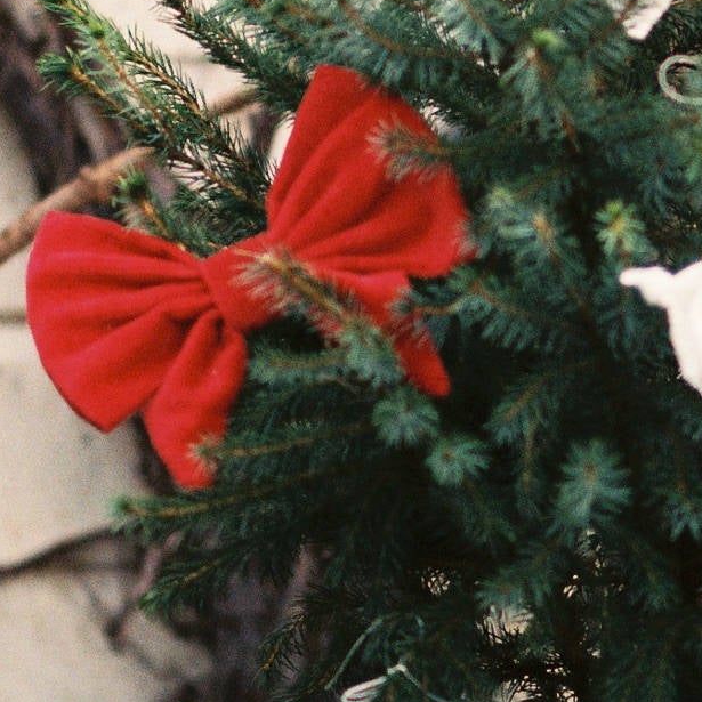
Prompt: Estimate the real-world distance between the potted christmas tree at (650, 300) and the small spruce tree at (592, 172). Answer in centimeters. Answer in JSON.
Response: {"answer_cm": 10.3}

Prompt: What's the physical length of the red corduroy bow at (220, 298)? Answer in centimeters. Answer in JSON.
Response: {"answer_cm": 22.2}

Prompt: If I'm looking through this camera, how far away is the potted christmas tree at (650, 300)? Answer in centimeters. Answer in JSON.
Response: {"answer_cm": 152.6}

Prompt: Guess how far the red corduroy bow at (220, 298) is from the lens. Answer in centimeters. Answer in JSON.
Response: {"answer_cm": 162.7}

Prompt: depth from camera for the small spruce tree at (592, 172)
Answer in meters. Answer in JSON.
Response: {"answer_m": 1.607}

